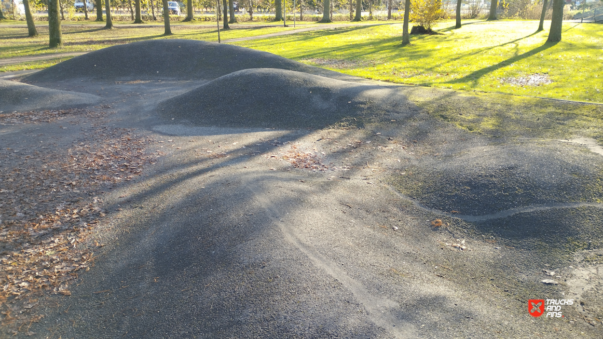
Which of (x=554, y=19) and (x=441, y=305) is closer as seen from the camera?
(x=441, y=305)

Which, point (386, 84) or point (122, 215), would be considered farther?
point (386, 84)

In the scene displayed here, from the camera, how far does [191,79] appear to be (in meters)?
16.4

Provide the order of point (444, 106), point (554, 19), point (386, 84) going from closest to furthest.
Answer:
point (444, 106), point (386, 84), point (554, 19)

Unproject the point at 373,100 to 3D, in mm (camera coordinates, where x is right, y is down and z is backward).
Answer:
(2234, -2152, -11570)

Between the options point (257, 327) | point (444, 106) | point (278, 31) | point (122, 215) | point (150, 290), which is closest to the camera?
point (257, 327)

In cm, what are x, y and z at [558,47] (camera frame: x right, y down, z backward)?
(1396, -663, -2016)

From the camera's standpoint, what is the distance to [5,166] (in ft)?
24.9

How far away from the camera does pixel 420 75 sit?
54.5 feet

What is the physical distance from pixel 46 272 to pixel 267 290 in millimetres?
2988

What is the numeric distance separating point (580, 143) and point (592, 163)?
1.68m

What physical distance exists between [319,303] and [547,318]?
8.05 ft

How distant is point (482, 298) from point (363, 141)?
578cm

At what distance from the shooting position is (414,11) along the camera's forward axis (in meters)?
27.6

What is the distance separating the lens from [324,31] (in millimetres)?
35219

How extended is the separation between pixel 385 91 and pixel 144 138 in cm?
763

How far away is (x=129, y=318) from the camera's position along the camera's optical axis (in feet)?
13.4

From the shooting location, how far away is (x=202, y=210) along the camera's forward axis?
234 inches

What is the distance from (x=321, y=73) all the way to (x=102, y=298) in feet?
43.1

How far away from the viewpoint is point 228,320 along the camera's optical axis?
3.88 metres

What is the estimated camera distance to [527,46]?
21281mm

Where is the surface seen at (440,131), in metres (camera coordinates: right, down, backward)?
(3.69, -1.01, -9.84)

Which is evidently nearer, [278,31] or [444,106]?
[444,106]
